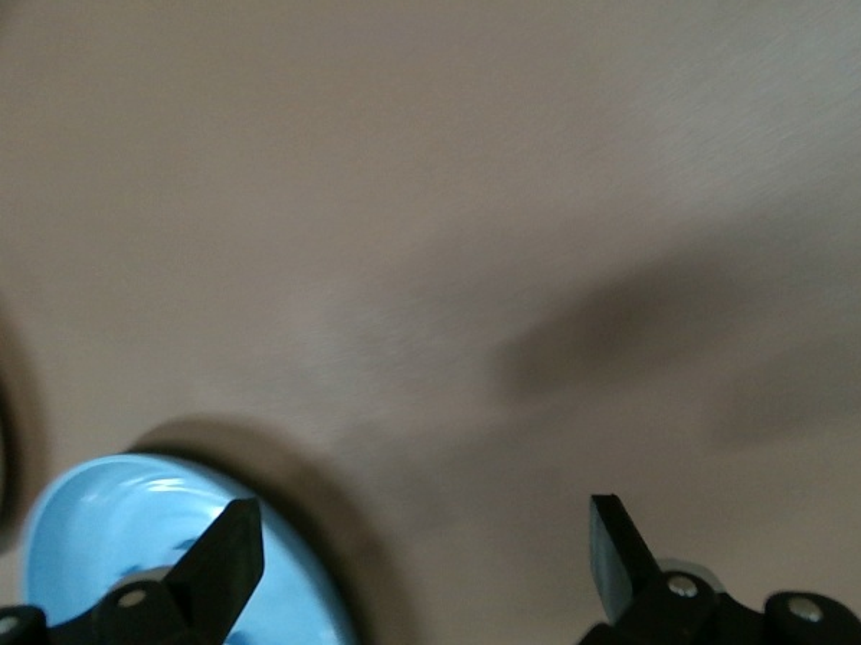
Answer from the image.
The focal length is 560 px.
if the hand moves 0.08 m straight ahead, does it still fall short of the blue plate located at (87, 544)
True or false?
true

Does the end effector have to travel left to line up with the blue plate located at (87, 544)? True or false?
true

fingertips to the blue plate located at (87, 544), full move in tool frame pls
left by 0.174 m; down by 0.072 m; forward by 0.102 m

